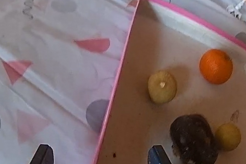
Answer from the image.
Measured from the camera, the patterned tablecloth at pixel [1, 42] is 18.7 centimeters away.
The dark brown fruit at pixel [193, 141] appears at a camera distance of 14.3 centimeters.
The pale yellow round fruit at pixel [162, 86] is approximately 2.5 centimeters in width.
